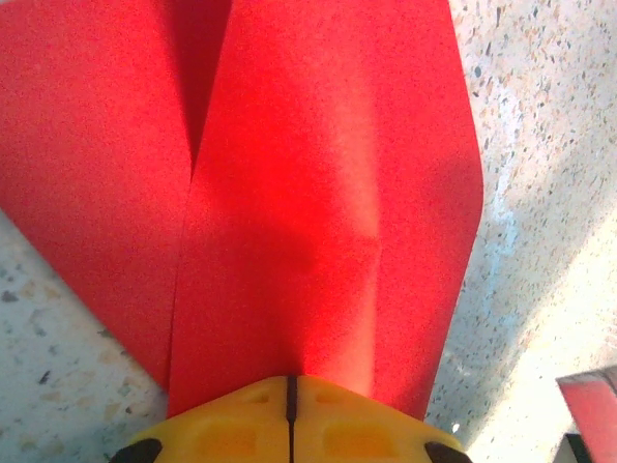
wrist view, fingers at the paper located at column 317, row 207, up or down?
up
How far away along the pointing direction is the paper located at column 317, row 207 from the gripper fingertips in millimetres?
10 millimeters
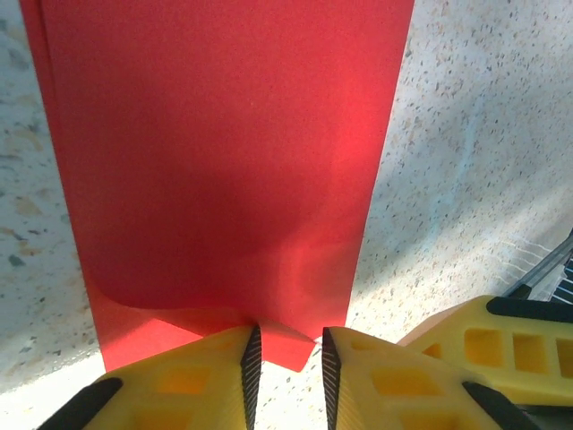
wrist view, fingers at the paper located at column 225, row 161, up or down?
up
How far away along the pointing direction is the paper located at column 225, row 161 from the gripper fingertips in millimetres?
21 millimeters
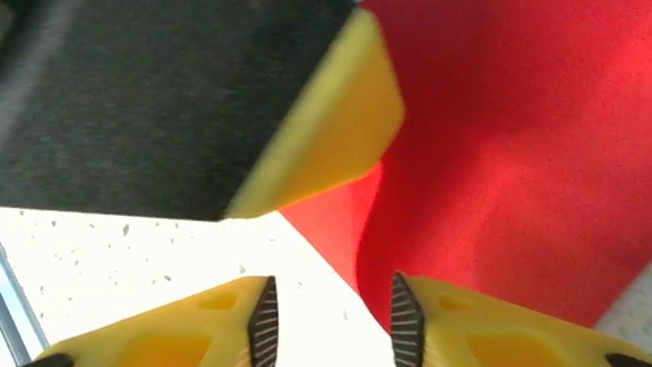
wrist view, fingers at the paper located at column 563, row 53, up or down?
up
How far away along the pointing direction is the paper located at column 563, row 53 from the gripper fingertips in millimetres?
47 millimeters
